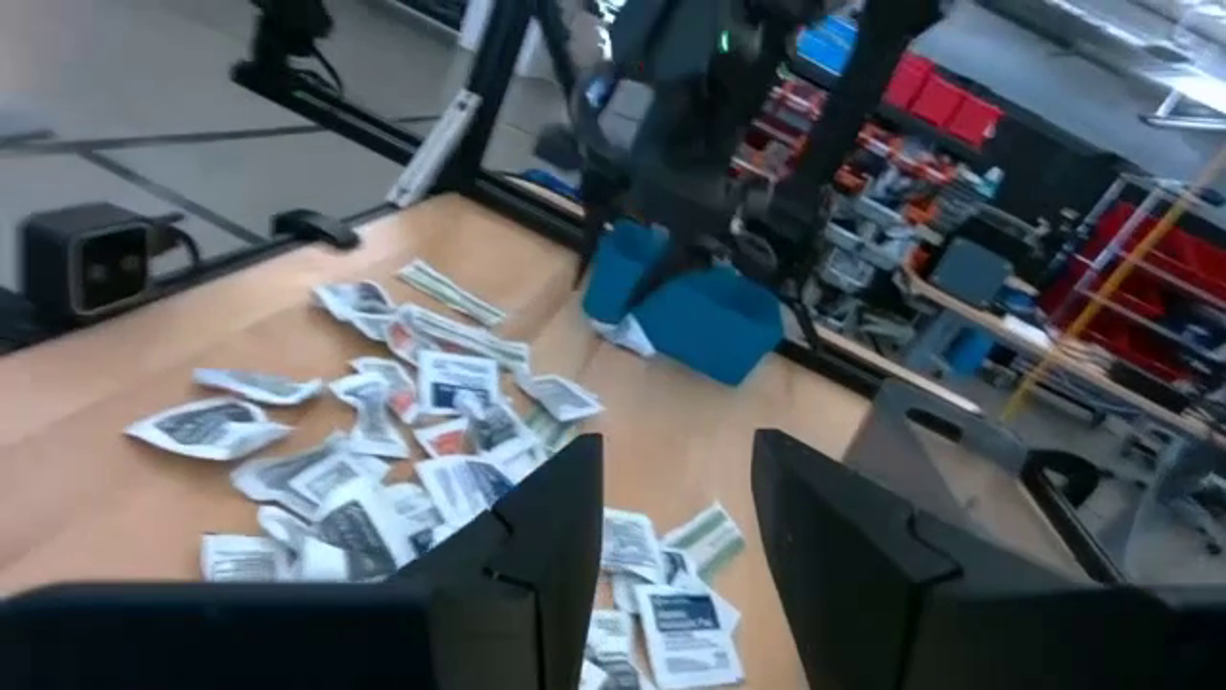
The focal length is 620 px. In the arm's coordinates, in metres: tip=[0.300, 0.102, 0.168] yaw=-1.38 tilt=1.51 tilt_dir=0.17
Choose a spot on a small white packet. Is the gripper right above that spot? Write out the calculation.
Small white packet: at (449, 372)
Spot straight below the gripper: below the picture
Gap right in the picture ≈ -0.068 m
Gap up in the picture ≈ 0.261 m
Picture right, in the arm's axes = (cos(yaw), sin(yaw)) = (cos(-1.38), sin(-1.38)) = (0.190, -0.982)
Picture up, in the arm's axes = (-sin(yaw), cos(yaw)) = (0.982, 0.190)
Move = gap right × picture right + gap up × picture up = -0.068 × (0.190, -0.982) + 0.261 × (0.982, 0.190) = (0.243, 0.116) m
Goal = tip + move = (0.300, 0.102) + (0.243, 0.116) = (0.543, 0.218) m
Distance to move = √(0.243² + 0.116²) = 0.269 m
Lined up (within 0.02 m)? 0.269 ≥ 0.02, so no
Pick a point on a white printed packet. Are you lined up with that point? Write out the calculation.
White printed packet: at (692, 650)
Spot straight below the gripper: below the picture
Gap right in the picture ≈ 0.094 m
Gap up in the picture ≈ 0.118 m
Picture right, in the arm's axes = (cos(yaw), sin(yaw)) = (cos(-1.38), sin(-1.38)) = (0.190, -0.982)
Picture up, in the arm's axes = (-sin(yaw), cos(yaw)) = (0.982, 0.190)
Move = gap right × picture right + gap up × picture up = 0.094 × (0.190, -0.982) + 0.118 × (0.982, 0.190) = (0.134, -0.070) m
Goal = tip + move = (0.300, 0.102) + (0.134, -0.070) = (0.434, 0.032) m
Distance to move = √(0.134² + (-0.070)²) = 0.151 m
Lined up (within 0.02 m)? 0.151 ≥ 0.02, so no
